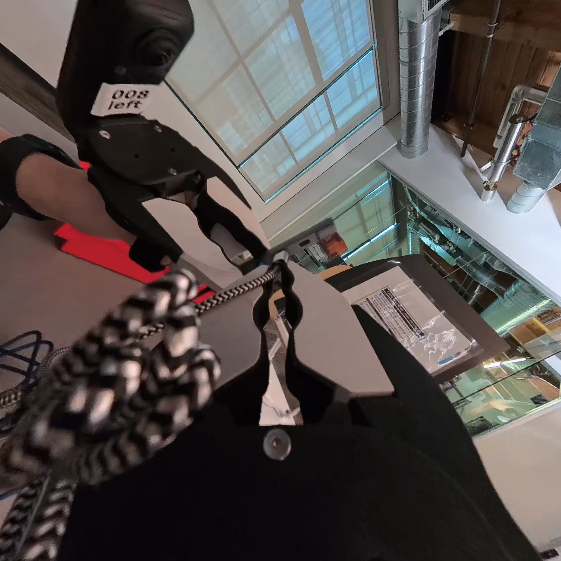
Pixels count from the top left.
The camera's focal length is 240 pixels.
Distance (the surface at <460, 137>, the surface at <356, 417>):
4.07m
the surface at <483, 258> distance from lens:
3.14m
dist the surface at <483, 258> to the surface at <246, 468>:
4.13m
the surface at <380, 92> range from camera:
2.99m
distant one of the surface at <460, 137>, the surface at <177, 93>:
the surface at <460, 137>
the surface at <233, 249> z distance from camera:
0.21m
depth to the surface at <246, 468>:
0.05m
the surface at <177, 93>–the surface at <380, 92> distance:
2.45m
